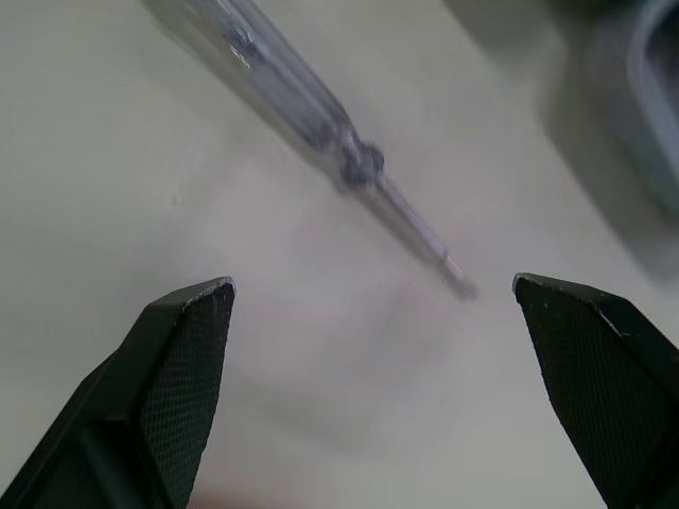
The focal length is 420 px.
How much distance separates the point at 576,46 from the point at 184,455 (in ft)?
0.45

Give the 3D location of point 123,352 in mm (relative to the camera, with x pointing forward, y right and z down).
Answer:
(64, -34, 15)

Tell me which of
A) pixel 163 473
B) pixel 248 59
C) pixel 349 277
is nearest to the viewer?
pixel 163 473

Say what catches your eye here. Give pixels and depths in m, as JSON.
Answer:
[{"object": "screwdriver", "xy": [285, 100], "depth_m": 0.106}]

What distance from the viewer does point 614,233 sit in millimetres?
146

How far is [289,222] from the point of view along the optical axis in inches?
4.70

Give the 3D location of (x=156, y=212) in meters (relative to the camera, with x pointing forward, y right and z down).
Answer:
(0.109, -0.048, -0.011)

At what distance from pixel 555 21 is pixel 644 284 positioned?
109 mm

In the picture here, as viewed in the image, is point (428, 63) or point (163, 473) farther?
point (428, 63)

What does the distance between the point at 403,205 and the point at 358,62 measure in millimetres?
42

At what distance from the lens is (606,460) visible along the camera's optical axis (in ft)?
0.23

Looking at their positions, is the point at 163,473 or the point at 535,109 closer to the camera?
the point at 163,473

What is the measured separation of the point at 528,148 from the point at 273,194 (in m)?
0.08

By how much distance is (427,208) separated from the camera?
5.03 inches

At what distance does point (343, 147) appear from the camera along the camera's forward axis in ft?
0.38

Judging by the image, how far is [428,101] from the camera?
114mm

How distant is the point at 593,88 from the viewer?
0.12 metres

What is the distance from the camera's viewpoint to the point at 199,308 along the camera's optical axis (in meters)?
0.08
